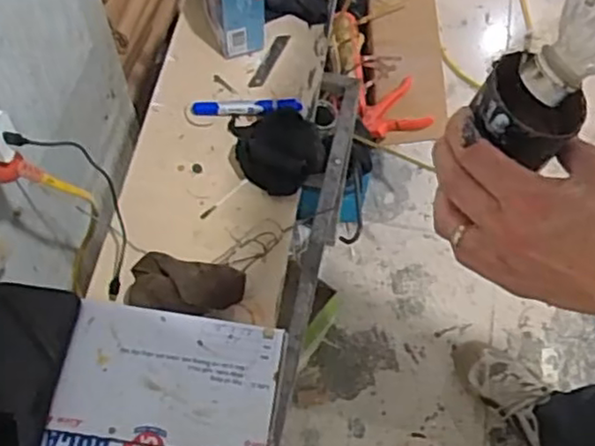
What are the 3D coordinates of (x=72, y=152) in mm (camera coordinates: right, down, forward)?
(-328, -102, 989)

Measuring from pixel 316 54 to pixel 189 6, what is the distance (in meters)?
0.194

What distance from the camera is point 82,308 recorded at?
567 millimetres

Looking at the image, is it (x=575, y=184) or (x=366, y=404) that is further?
(x=366, y=404)

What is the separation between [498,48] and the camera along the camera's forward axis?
1.643 meters

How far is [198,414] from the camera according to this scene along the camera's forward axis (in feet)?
1.752

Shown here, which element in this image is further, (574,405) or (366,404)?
(366,404)

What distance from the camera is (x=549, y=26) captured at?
1.637 metres

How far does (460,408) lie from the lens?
1.210m

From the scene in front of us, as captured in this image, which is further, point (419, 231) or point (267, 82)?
point (419, 231)

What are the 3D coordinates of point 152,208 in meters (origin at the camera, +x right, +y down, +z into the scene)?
(-0.172, -0.017, 0.803)

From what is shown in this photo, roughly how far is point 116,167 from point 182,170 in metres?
0.396

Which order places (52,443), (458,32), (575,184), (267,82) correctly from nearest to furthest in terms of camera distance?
(575,184)
(52,443)
(267,82)
(458,32)

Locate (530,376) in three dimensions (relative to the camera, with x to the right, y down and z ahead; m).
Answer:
(0.406, 0.269, 1.196)

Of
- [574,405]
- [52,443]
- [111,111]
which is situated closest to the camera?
[52,443]

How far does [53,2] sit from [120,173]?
369mm

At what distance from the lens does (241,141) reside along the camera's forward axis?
2.694 feet

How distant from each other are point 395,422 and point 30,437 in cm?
60.4

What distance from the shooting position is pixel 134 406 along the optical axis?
21.00 inches

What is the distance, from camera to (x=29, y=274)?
931mm

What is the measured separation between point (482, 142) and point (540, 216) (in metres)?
0.053

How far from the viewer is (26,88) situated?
0.845 meters

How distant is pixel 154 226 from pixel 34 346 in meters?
0.413
